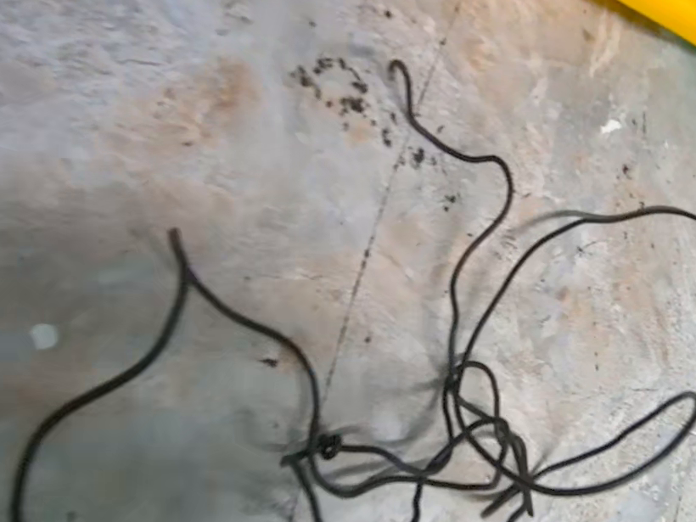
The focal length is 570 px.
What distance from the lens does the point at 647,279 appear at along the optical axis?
200 mm

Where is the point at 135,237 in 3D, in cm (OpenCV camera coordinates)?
(-4.6, -0.4, 14.2)

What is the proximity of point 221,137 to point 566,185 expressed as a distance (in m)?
0.113

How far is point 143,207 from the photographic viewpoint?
0.144m

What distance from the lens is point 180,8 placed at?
153 mm

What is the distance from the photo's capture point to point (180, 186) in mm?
147

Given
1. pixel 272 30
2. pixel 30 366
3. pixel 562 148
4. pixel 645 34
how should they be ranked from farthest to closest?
1. pixel 645 34
2. pixel 562 148
3. pixel 272 30
4. pixel 30 366

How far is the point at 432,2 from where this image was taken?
0.181m

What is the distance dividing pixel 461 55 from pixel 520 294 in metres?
0.074

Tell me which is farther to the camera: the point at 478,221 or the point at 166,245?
the point at 478,221

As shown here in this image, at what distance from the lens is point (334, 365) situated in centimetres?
15.4

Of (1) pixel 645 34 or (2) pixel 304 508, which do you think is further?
(1) pixel 645 34

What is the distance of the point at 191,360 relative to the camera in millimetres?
142

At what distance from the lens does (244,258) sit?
15.0cm

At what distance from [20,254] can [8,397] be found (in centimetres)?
2.7

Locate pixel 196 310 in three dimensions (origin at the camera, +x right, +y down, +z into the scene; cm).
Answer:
(-3.3, 1.1, 14.4)

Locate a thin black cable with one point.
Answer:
(475, 435)

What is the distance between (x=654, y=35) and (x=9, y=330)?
0.234m
